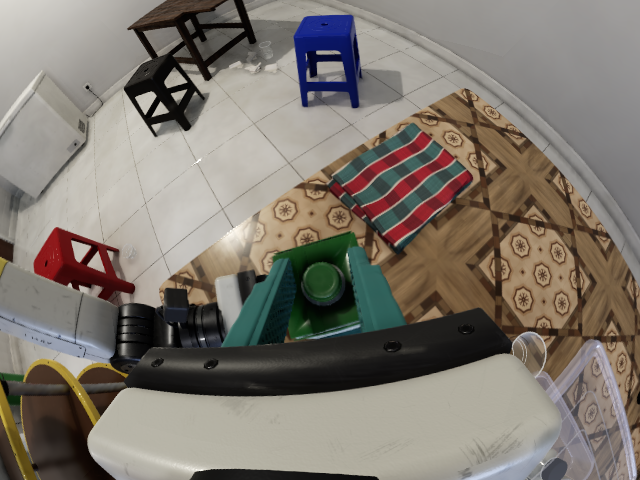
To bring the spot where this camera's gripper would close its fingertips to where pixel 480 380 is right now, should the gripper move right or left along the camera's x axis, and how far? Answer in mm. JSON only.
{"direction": "right", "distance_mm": 32}

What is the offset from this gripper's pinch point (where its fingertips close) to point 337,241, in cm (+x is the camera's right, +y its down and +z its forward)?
(1.2, -1.9, 2.0)

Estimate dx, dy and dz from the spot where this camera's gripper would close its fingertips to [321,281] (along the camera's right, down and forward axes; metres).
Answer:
(0.000, 0.008, -0.005)

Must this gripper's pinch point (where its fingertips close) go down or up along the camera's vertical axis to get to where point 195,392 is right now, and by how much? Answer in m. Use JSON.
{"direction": "down", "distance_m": 0.020}

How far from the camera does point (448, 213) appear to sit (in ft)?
1.419

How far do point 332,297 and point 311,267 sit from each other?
0.082 ft

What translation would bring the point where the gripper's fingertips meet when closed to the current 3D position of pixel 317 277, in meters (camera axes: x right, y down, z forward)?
(-0.003, 0.005, -0.004)

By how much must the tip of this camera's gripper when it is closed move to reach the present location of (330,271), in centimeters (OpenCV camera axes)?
(0.6, 0.1, -0.3)

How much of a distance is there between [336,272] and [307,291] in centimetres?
2.3

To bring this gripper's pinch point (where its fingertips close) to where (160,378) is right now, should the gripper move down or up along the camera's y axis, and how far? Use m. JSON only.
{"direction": "down", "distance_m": 0.020}

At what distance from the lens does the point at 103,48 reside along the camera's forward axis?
1.570 meters

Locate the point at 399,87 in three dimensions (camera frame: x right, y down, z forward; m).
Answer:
(0.485, -0.931, 1.426)

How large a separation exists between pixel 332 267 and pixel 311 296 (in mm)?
24

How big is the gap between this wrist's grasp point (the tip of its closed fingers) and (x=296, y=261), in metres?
0.026

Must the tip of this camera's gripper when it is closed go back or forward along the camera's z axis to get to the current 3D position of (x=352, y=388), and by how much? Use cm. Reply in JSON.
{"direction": "back", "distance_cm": 13.0}

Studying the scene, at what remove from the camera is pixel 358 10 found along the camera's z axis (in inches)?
69.73

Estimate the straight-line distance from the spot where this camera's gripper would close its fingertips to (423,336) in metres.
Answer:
0.123

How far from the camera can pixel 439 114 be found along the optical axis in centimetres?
51.3

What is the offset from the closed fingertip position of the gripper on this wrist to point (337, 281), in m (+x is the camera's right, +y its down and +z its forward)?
(0.011, 0.008, -0.007)

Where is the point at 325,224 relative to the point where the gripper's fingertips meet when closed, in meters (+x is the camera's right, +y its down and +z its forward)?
(0.008, -0.046, 0.269)
